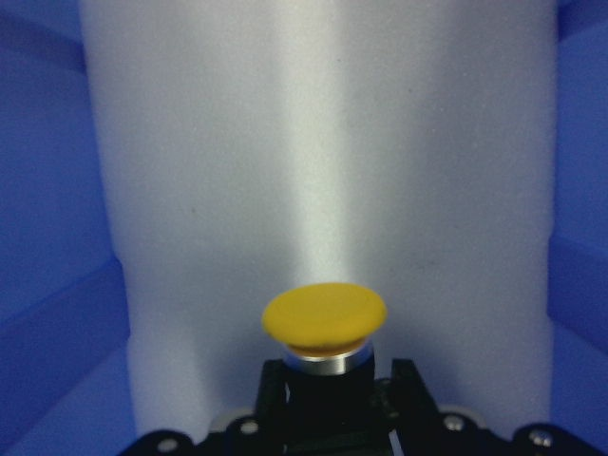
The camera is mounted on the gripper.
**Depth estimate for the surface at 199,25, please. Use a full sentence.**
The surface at 199,25 lies at roughly 16.3 cm from the camera.

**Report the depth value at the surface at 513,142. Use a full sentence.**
The surface at 513,142 has a depth from the camera of 16.6 cm.

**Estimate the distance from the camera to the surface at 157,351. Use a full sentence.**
The distance from the camera to the surface at 157,351 comes out to 18.2 cm.

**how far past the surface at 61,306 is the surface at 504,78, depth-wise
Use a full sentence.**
From the camera, the surface at 504,78 is more distant than the surface at 61,306 by 2.5 cm.

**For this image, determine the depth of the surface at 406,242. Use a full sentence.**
The camera sees the surface at 406,242 at a depth of 17.4 cm.

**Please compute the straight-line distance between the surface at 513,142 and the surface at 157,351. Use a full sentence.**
In the real scene, the surface at 513,142 and the surface at 157,351 are separated by 16.3 cm, point to point.

